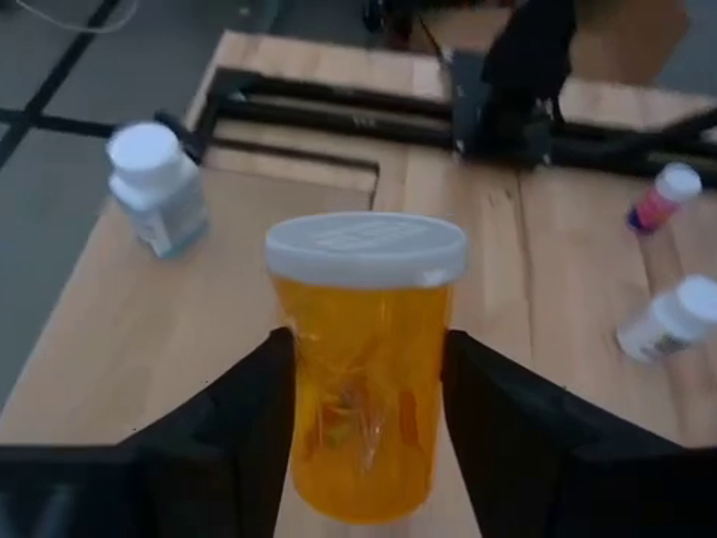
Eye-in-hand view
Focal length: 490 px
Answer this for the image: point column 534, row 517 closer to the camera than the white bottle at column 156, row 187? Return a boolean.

True

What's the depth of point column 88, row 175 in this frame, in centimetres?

About 167.1 cm from the camera.

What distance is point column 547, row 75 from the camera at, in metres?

0.517 m from the camera.

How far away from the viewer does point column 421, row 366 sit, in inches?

Somewhere near 3.9 in.

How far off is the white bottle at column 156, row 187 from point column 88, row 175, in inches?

roughly 65.0 in

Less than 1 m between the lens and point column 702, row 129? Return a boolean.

True

